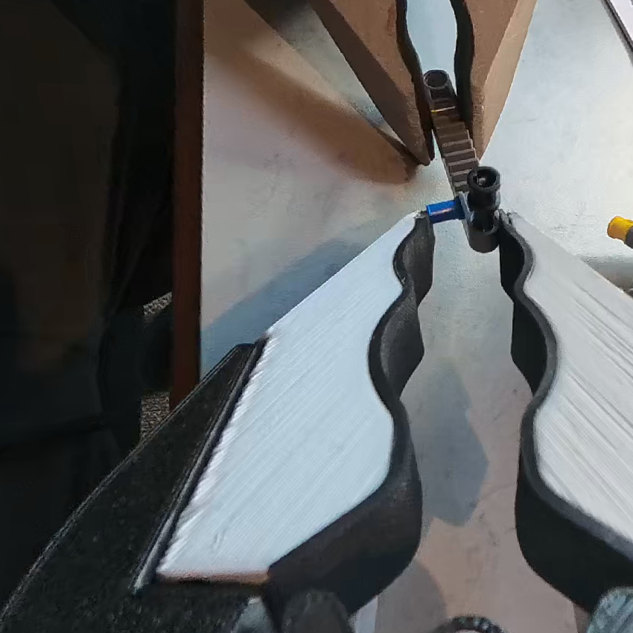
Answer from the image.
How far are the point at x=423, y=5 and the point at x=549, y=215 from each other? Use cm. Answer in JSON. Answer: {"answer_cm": 7.6}
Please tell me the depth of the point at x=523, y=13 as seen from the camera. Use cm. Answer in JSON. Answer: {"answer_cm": 12.9}
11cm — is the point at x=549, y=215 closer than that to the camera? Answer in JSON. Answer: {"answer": false}
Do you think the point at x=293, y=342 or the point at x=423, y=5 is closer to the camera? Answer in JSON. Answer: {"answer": "point at x=293, y=342"}
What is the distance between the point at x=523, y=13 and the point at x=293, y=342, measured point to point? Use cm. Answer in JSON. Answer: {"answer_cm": 9.5}
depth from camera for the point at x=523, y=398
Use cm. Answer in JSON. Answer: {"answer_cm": 16.2}
